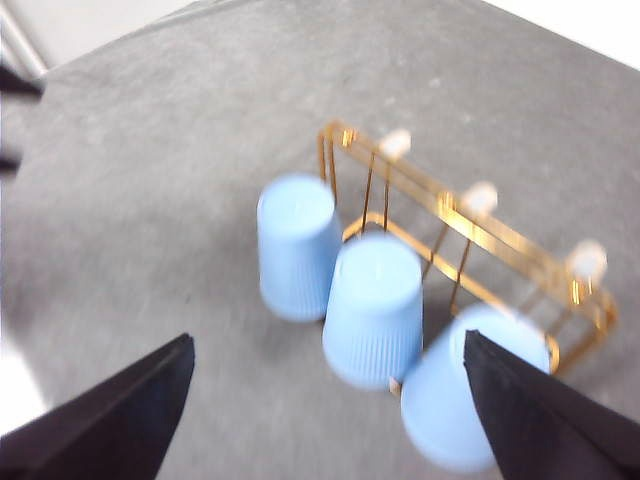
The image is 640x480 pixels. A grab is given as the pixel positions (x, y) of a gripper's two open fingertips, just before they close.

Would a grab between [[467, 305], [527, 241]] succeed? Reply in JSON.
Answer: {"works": true}

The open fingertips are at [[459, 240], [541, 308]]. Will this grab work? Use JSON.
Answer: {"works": false, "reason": "too_narrow"}

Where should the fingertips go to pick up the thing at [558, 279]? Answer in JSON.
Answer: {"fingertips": [[473, 309], [545, 251]]}

